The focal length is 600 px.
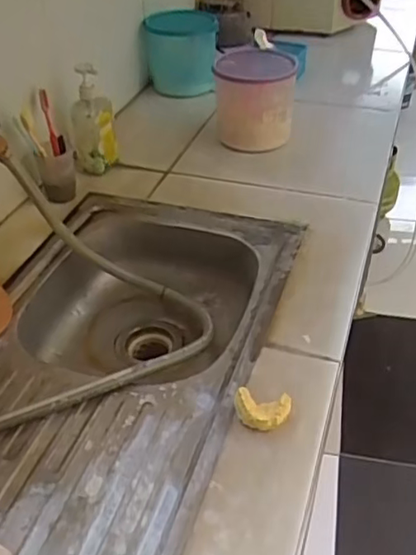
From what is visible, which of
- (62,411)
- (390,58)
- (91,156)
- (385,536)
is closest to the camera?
(62,411)

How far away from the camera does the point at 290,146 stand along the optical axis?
1244 millimetres

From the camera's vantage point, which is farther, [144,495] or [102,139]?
[102,139]

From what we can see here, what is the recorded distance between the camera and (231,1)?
66.55 inches

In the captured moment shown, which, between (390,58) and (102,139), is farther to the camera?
(390,58)

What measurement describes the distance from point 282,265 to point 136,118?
0.59m

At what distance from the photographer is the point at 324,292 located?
88.1 cm

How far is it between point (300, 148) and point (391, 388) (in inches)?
32.67

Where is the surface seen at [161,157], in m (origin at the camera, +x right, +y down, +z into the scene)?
(-0.107, -0.274, 1.383)

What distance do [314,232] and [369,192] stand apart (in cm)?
52.0

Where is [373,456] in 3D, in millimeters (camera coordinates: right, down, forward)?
(444, 480, 1578)

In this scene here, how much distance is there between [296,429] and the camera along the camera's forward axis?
0.71 m

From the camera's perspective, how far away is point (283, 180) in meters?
1.28

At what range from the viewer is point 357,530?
1427 millimetres

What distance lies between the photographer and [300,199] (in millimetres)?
1050

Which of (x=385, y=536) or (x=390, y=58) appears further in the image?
(x=390, y=58)

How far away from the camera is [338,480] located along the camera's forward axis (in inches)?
59.66

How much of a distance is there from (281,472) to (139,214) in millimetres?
544

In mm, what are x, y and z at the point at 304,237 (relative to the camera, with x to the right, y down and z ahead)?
(156, -66, 970)

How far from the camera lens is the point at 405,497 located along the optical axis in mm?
1507

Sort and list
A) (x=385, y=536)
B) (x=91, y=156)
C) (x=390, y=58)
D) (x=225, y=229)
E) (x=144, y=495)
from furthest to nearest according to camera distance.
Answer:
1. (x=390, y=58)
2. (x=385, y=536)
3. (x=91, y=156)
4. (x=225, y=229)
5. (x=144, y=495)

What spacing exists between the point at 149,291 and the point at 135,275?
36 millimetres

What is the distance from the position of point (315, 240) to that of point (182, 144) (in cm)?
50.9
